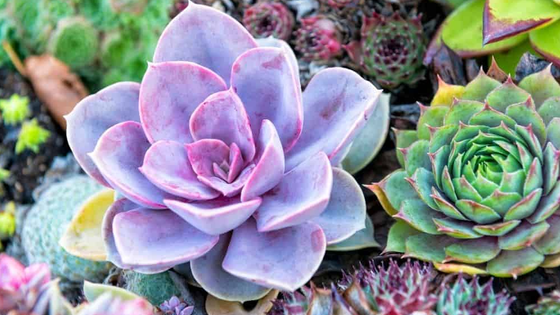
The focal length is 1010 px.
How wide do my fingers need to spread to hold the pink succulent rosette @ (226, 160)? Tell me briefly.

Somewhere near 11.7 cm.

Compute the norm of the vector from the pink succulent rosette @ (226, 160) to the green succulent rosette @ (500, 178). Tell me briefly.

10.6 cm or so.

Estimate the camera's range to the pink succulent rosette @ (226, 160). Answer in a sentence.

The depth is 39.5 cm.

